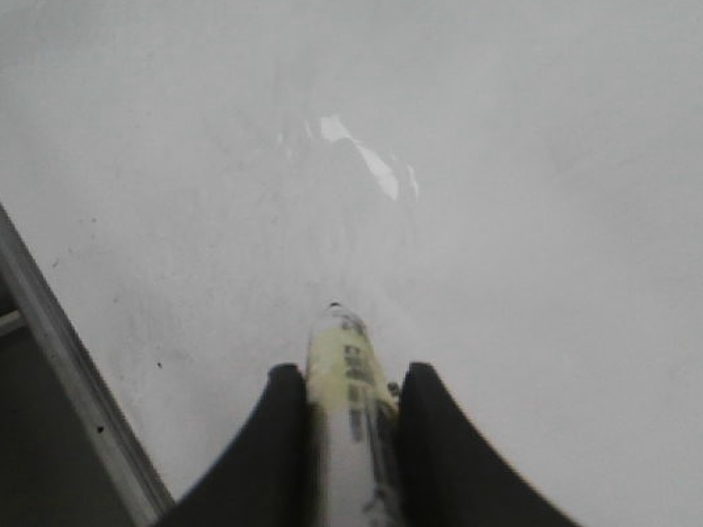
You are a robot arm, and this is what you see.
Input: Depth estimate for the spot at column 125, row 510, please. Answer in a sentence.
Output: That's 267 mm.
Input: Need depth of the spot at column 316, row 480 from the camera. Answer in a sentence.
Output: It's roughly 85 mm from the lens.
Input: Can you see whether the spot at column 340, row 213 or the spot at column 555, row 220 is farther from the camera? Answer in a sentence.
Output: The spot at column 340, row 213, it's more distant.
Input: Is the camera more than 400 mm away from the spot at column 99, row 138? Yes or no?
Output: No
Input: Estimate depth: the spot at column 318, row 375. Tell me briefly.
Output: Somewhere near 107 mm.
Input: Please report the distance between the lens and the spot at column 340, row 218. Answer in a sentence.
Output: I'd say 238 mm.
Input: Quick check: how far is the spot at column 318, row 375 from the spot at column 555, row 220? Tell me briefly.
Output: Approximately 117 mm.
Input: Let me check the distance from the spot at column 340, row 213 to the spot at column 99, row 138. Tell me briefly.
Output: Around 147 mm, point to point.
